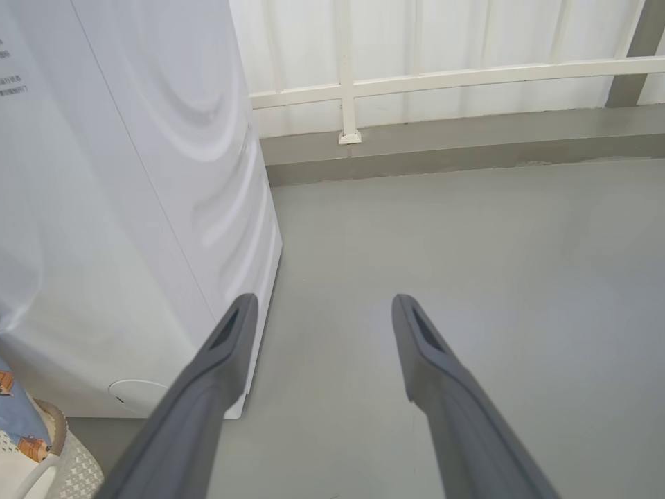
true distance the plain grey floor @ (528, 242) to the pale panelled wall @ (424, 34): 606 millimeters
far object the plain grey floor @ (528, 242) vs the cream railing @ (493, 73): the cream railing
depth of the white front-loading washing machine @ (79, 208): 236 millimeters
straight-line distance the low grey step @ (493, 149) to point (321, 339): 706 millimeters
viewer distance to the low grey step @ (493, 149): 917 millimeters
the pale panelled wall @ (424, 34) range from camera: 893 millimeters
point (426, 80) distance from lens: 885 millimeters
